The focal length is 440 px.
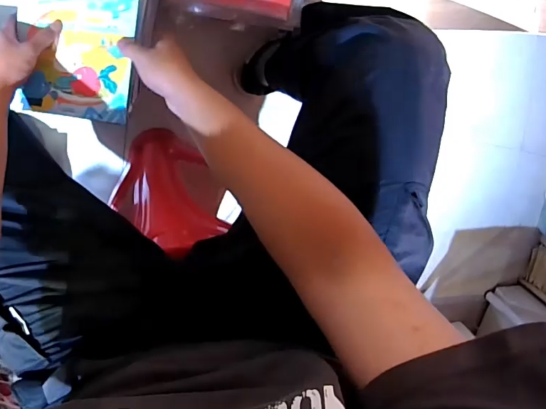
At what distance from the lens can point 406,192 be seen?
1.511ft

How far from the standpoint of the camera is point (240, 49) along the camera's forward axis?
0.949 m

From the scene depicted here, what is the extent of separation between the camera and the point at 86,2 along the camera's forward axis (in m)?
0.490

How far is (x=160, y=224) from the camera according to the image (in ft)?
2.116

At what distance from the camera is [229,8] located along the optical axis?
2.266 feet

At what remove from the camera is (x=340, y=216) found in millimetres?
362

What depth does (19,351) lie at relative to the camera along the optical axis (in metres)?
0.425

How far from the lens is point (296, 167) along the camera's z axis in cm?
38.7

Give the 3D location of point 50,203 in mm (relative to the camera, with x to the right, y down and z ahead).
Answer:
(-274, 2, 496)

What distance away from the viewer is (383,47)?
467mm

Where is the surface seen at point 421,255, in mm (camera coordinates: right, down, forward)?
(179, 62, 498)
